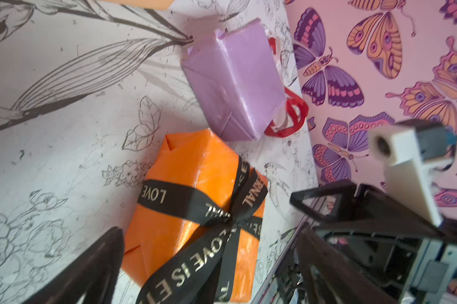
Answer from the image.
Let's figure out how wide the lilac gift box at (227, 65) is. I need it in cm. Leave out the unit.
14.1
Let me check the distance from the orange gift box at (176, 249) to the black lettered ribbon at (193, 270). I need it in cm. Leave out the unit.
2.0
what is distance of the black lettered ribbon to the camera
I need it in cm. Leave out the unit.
14.7
